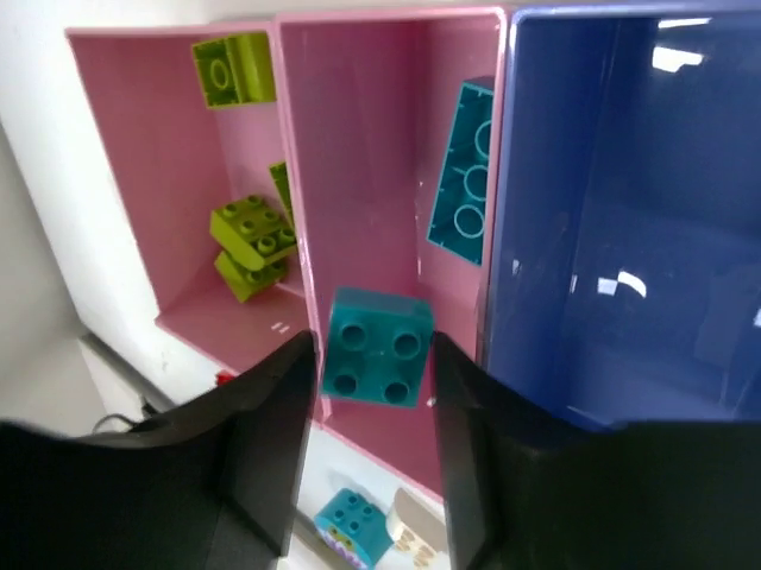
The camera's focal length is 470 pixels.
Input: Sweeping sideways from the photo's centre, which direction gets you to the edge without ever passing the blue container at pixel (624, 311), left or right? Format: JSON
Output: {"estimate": "left"}
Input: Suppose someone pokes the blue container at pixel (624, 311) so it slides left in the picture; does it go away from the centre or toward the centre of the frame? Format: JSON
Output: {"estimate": "toward the centre"}
